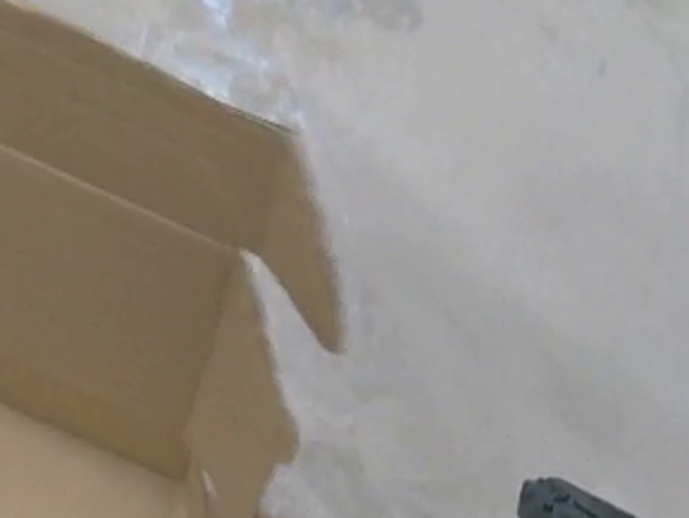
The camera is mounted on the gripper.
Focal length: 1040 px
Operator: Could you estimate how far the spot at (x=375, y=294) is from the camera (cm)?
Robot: 40.6
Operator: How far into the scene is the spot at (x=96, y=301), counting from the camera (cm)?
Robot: 29.8
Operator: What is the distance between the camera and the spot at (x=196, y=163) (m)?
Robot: 0.247
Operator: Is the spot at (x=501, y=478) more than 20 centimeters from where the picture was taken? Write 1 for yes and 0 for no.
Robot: 1
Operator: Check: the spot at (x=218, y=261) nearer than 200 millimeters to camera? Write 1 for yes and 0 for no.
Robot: 0
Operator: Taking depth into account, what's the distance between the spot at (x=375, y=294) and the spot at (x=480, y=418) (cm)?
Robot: 6.2
